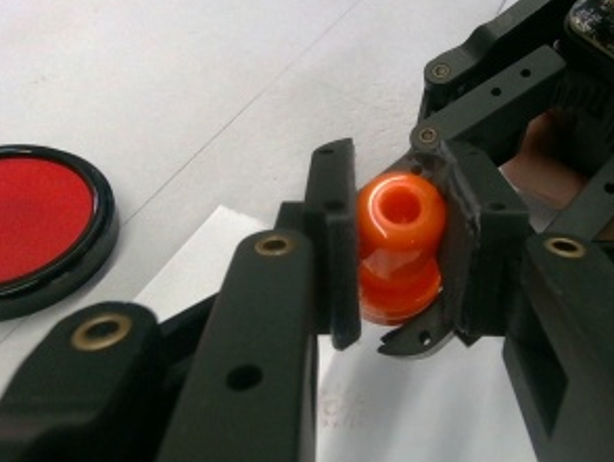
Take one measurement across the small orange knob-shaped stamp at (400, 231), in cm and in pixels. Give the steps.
Actual size ≈ 3.4 cm
Edges: (400, 174), (400, 320)
Size in the image = 320 − 174 = 146 px
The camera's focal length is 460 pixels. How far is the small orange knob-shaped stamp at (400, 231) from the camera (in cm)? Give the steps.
Depth = focal length × actual size ÷ size in the image = 460 × 3.4 ÷ 146 = 10.7 cm
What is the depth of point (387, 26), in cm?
30.8
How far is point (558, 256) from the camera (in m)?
0.072
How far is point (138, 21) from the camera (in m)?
0.257
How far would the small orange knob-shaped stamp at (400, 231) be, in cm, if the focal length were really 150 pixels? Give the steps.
Depth = focal length × actual size ÷ size in the image = 150 × 3.4 ÷ 146 = 3.5 cm
